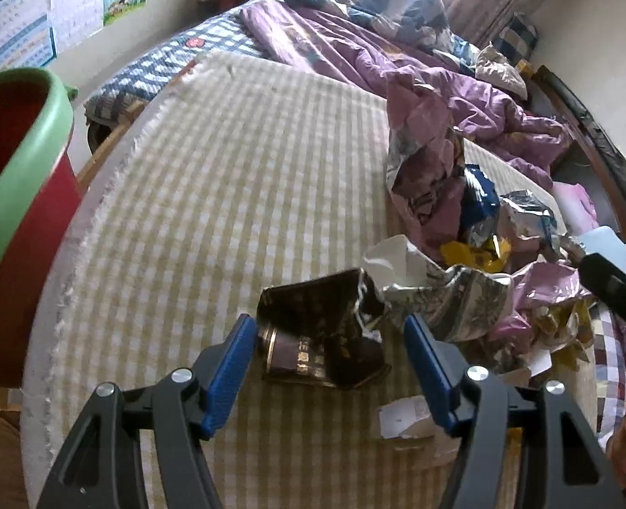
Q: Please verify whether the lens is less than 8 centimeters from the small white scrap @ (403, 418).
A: no
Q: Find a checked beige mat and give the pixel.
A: (223, 179)
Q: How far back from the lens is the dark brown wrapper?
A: 11.8 centimeters
